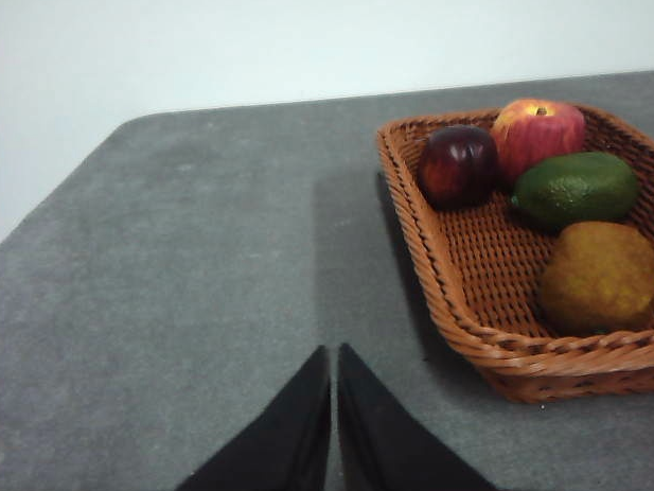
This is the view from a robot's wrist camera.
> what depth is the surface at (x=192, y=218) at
Maybe 42.7 cm.
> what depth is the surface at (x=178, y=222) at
Maybe 42.5 cm.
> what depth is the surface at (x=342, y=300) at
Maybe 31.9 cm.
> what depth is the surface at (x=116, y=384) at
Maybe 27.4 cm.
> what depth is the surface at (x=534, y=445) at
Maybe 22.3 cm.
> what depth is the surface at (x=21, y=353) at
Maybe 30.1 cm.
